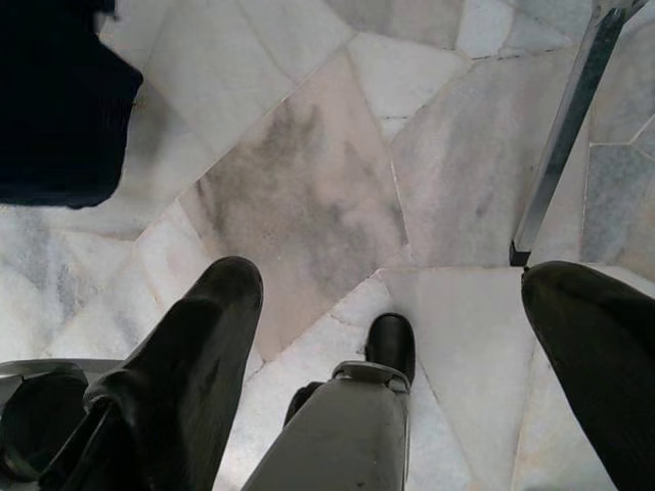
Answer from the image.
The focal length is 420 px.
Question: Let me know the depth of the spot at (x=45, y=289).
1: 43.1 centimetres 2: 74.3 centimetres
Answer: 2

Question: Let me know the depth of the marble floor near (x=307, y=183).
1: 131.9 centimetres 2: 93.3 centimetres 3: 46.7 centimetres 4: 66.0 centimetres
Answer: 4

Question: Let me know the depth of the spot at (x=454, y=161).
1: 136.2 centimetres 2: 62.0 centimetres 3: 41.8 centimetres 4: 91.9 centimetres
Answer: 2

Question: Let me know the depth of the spot at (x=253, y=140).
1: 135.0 centimetres 2: 68.1 centimetres
Answer: 2

Question: Let me know the depth of the spot at (x=281, y=234).
1: 114.8 centimetres 2: 66.4 centimetres 3: 38.4 centimetres 4: 22.2 centimetres
Answer: 2

